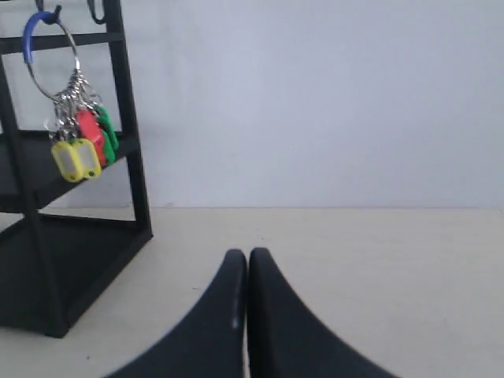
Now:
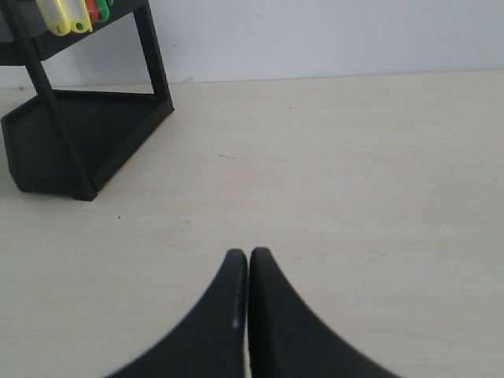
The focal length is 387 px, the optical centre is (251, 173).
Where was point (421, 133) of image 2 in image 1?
[380, 271]
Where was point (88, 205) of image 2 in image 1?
[58, 343]
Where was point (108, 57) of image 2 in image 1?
[95, 182]
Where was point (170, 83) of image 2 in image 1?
[151, 207]
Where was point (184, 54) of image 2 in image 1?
[167, 183]
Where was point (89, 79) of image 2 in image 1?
[74, 201]
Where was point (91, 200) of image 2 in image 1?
[62, 337]
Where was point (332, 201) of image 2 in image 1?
hidden
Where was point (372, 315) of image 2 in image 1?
out of view
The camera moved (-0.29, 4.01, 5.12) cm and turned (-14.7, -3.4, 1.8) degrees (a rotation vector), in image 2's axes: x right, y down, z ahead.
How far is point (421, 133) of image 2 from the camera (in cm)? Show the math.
Match in image 1: (380, 271)
Lens distortion: small
Corrected for the turn = (380, 271) rotated by (14.7, 3.4, -1.8) degrees = (403, 166)
Disparity in y = 166 − 133 = 33 px
Pixels from centre = 166 − 173 = -7 px
Depth = (focal length × move down − pixels from centre × move ahead) / disparity = (387 × 4.01 − (-7) × 5.12) / 33 = (1551.87 − (-35.84)) / 33 = 1587.71 / 33 = 48.1 cm
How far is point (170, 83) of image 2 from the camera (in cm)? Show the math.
Match in image 1: (151, 207)
Lens distortion: small
Corrected for the turn = (151, 207) rotated by (14.7, 3.4, -1.8) degrees = (174, 110)
Disparity in y = 110 − 83 = 27 px
Pixels from centre = 110 − 173 = -63 px
Depth = (focal length × move down − pixels from centre × move ahead) / disparity = (387 × 4.01 − (-63) × 5.12) / 27 = (1551.87 − (-322.56)) / 27 = 1874.43 / 27 = 69.4 cm
